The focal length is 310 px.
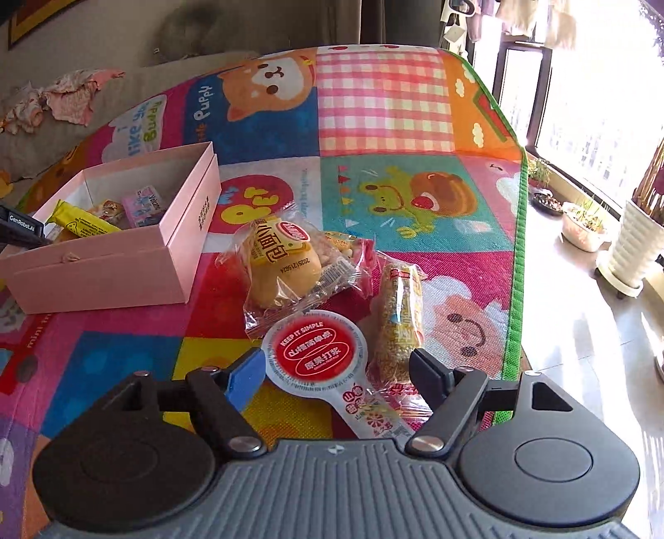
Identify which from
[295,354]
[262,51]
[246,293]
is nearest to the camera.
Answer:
[295,354]

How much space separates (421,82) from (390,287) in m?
0.362

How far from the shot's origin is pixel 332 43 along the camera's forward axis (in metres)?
0.659

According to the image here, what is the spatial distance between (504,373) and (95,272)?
29.4 centimetres

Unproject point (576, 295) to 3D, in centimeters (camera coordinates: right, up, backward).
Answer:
(103.5, -7.6, -103.9)

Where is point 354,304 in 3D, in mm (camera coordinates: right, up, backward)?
(13, -19, -220)

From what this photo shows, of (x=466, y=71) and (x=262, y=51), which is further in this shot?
(x=262, y=51)

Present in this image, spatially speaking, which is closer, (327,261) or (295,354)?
(295,354)

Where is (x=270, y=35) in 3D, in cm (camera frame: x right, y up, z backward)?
(-25.6, 95.0, -91.6)

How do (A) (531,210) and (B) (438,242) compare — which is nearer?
(B) (438,242)

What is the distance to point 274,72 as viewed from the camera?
376 millimetres

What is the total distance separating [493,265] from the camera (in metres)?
0.260

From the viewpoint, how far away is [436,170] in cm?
37.5

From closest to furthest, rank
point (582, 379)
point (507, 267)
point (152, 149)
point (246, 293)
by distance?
point (246, 293) → point (507, 267) → point (152, 149) → point (582, 379)

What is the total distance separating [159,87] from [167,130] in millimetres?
719

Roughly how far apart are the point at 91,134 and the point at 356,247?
0.526 m

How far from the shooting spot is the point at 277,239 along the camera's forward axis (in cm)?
19.8

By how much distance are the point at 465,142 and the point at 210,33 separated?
102.4 cm

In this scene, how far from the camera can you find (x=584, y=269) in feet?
3.830

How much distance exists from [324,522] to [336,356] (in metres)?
0.128

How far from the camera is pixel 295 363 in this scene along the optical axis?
0.159m

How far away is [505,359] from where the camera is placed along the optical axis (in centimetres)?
18.4

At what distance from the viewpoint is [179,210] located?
206mm
